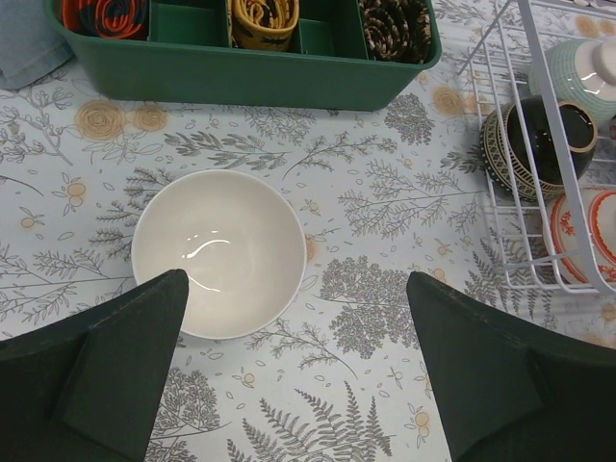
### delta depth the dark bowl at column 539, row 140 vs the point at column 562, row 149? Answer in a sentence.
The dark bowl at column 539, row 140 sits 2.1 inches further back.

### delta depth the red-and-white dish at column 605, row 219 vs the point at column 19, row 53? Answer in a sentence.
The red-and-white dish at column 605, row 219 sits 2.1 inches further back.

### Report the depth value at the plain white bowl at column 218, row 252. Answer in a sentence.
That's 12.4 inches.

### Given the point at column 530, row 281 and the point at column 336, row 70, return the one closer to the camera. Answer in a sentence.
That would be the point at column 336, row 70.

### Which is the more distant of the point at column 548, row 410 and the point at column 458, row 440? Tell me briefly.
Farther: the point at column 458, row 440

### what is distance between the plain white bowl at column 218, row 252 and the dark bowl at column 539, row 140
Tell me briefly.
12.1 inches

